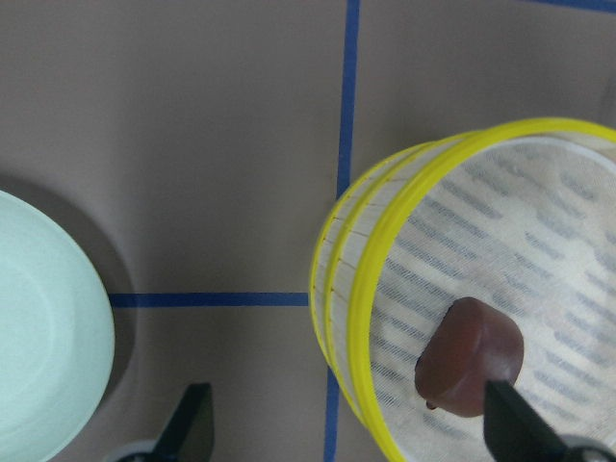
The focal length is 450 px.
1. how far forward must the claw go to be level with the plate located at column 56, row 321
Approximately 14.2 cm
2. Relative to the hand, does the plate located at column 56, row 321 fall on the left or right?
Left
